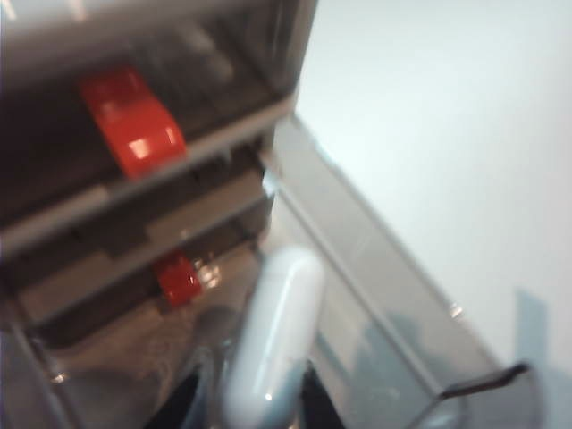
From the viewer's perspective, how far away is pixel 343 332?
0.213m

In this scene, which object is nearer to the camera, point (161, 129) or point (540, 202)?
point (161, 129)

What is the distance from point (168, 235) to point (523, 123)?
0.908 feet

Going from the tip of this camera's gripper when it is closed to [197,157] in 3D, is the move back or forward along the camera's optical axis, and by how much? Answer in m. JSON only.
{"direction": "forward", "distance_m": 0.032}

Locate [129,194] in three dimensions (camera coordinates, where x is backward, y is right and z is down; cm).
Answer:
(-11.9, -4.8, -0.6)

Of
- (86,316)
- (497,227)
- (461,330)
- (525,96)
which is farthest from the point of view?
(525,96)

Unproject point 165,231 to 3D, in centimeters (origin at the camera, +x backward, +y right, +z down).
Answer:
(-16.3, -5.1, 0.6)

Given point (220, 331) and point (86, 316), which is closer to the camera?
point (86, 316)

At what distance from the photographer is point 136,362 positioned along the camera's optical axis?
191 mm

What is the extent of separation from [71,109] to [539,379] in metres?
0.247

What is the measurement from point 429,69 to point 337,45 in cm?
7.5

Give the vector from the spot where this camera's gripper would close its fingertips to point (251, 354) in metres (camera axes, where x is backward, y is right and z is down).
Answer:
(-0.010, -0.002, -0.002)

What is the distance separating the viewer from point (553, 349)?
226 millimetres

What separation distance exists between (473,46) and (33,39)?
1.156 feet

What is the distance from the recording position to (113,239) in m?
0.157

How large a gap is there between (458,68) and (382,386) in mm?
252

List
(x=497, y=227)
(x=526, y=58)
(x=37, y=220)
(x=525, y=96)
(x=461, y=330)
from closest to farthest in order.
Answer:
(x=37, y=220), (x=461, y=330), (x=497, y=227), (x=525, y=96), (x=526, y=58)

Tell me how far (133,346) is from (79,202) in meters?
0.108

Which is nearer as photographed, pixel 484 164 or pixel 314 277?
pixel 314 277

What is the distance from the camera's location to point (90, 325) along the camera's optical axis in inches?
7.14

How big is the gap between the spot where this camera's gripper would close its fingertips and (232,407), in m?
0.009

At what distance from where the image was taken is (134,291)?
0.181 meters

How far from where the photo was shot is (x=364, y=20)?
33.5 cm

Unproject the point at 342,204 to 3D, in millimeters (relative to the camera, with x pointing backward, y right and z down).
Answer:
(-249, 30, -7)

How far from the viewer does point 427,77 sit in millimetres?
314

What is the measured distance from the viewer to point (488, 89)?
1.046ft

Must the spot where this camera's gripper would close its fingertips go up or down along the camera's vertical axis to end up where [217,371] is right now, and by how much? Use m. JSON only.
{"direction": "down", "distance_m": 0.037}
